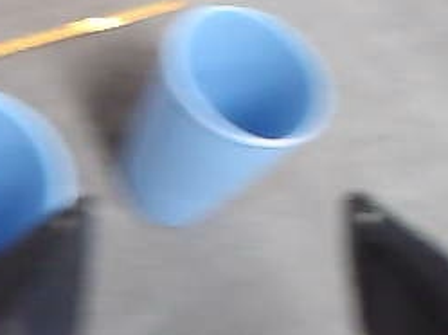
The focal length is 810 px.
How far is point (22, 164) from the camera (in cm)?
33.1
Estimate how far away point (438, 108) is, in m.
0.60
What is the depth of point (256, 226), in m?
0.47
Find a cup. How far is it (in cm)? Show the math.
Location: (238, 92)
Edge pixels: (122, 168), (299, 38)
Size in the image = sqrt((299 - 122)**2 + (168 - 38)**2) = 220 px
Real size ~ 12.0 cm
Depth = focal length * real size / size in the image = 810 * 12.0 / 220 = 44.2 cm
